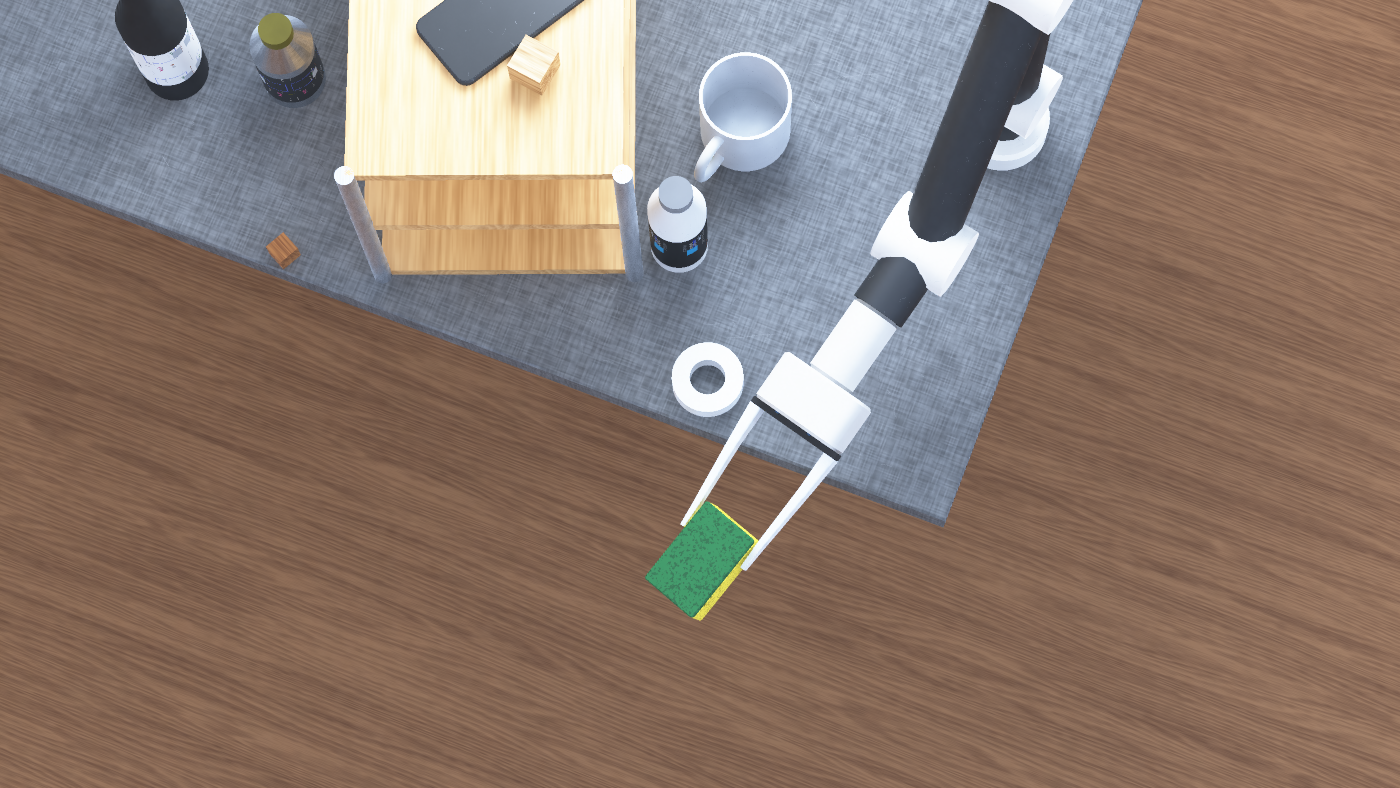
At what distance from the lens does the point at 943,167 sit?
2569 mm

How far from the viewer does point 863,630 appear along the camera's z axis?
3502 millimetres

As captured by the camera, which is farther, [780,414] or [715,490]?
[715,490]

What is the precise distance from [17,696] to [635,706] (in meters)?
0.696

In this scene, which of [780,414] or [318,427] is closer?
[780,414]

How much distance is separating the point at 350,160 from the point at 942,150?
487 mm

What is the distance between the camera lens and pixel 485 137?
8.375 ft

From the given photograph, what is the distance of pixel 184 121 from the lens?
9.381ft

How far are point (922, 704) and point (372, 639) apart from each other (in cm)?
62.4

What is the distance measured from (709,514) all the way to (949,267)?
0.292 m

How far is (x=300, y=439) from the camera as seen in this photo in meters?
3.567

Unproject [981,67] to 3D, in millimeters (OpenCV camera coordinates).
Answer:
(227, -263, 2503)

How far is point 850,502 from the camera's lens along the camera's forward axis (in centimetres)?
353.9

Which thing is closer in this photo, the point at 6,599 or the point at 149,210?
the point at 149,210

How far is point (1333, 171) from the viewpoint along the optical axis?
142.93 inches

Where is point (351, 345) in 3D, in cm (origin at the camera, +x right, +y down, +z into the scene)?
(-40.3, -5.6, 359.5)

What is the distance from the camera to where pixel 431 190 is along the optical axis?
8.804ft
